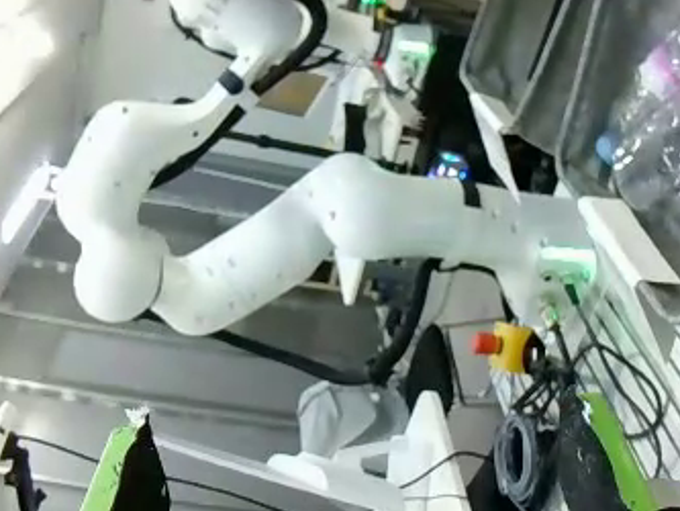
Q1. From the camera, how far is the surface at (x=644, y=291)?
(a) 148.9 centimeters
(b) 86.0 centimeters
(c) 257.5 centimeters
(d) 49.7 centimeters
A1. (d)

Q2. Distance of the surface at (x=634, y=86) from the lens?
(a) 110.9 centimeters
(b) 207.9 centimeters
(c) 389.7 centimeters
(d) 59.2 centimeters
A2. (d)

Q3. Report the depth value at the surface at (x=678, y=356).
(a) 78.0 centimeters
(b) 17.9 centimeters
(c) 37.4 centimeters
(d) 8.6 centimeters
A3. (a)

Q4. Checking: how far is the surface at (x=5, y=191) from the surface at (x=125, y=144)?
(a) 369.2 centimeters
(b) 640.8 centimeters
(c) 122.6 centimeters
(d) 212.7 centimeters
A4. (a)

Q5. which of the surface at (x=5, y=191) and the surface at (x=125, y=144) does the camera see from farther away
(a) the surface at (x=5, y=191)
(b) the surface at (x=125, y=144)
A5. (a)

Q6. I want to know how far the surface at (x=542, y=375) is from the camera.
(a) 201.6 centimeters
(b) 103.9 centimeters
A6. (b)

